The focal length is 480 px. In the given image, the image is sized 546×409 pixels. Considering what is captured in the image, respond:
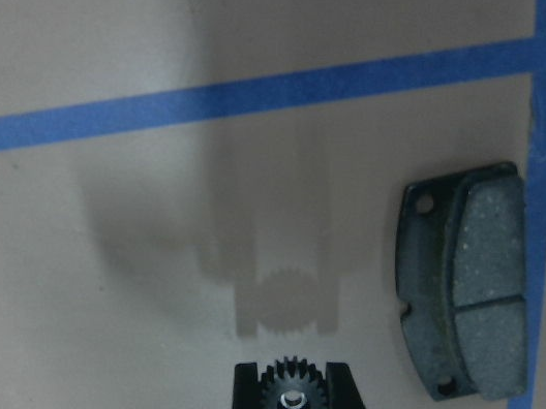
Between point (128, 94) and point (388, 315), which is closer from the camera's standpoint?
point (128, 94)

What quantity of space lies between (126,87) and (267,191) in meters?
0.053

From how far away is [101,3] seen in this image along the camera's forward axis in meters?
0.132

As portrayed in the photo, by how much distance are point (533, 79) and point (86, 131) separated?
0.135 metres

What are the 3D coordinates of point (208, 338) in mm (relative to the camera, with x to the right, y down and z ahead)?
(-23, 48, 171)

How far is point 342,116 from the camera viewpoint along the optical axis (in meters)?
0.147

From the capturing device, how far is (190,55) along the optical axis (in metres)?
0.138

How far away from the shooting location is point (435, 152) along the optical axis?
153 mm

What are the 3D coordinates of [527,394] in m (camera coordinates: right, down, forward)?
(0.101, 0.075, 0.190)

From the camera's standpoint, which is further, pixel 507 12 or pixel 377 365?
pixel 377 365

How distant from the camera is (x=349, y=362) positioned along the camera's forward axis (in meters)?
0.179

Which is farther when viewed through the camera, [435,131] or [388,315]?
[388,315]

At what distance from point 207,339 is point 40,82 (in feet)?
0.330

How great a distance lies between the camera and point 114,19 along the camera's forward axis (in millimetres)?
133

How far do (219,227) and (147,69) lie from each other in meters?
0.053

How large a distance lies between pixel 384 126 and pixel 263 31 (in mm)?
46

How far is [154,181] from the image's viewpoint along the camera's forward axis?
0.150 m

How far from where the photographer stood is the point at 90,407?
0.178m

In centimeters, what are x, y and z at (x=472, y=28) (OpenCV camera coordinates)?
(5.7, -5.0, 14.1)

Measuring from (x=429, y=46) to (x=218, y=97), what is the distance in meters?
0.063

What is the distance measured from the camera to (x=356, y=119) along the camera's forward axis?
0.148 m
